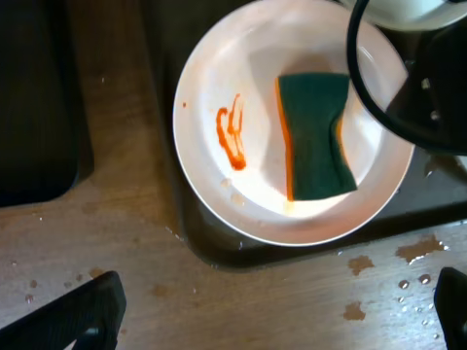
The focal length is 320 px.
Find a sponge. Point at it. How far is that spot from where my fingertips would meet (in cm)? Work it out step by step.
Where the fingertips would meet: at (278, 287), depth ~ 9.5 cm
Sponge: at (316, 136), depth ~ 22.6 cm
Forward = object depth - fingertip depth = 22.6 - 9.5 = 13.1 cm
Right of the fingertips ~ 2.6 cm
Down from the fingertips ~ -6.2 cm
Distance = sqrt(forward**2 + right**2 + down**2) = sqrt(13.1**2 + 2.6**2 + (-6.2)**2) = 14.7 cm
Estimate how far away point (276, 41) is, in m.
0.250
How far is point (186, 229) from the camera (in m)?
0.252
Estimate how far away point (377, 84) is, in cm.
26.3
